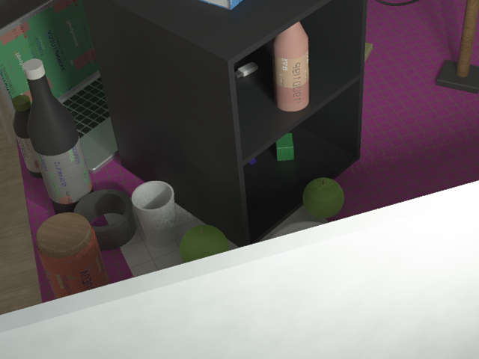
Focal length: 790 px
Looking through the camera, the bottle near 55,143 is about 1.3 m away.
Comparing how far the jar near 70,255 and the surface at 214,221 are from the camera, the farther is the surface at 214,221.
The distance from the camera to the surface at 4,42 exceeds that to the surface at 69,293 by 0.3 m.
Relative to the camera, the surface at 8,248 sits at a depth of 2.3 m.
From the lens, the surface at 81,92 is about 1.6 m away.
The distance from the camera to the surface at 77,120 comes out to 1.6 m.
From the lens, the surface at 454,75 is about 1.6 m away.
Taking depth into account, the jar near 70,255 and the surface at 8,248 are 1.3 m apart.
